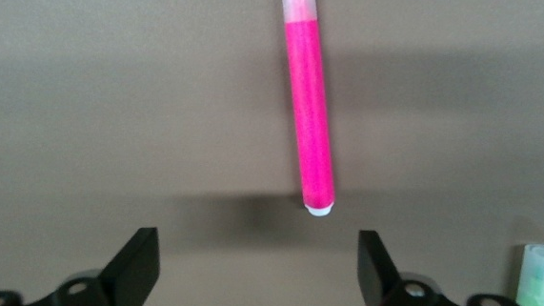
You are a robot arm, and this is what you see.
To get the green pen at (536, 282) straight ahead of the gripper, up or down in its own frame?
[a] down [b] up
[a]
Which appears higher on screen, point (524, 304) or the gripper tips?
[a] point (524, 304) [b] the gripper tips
[b]
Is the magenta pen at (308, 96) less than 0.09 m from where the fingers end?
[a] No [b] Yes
[b]
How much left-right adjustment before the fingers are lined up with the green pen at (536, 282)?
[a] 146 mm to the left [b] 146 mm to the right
[b]
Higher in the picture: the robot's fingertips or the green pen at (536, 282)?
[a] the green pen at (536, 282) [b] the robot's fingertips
[b]
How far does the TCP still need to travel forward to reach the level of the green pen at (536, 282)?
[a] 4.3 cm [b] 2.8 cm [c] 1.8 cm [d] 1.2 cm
[b]
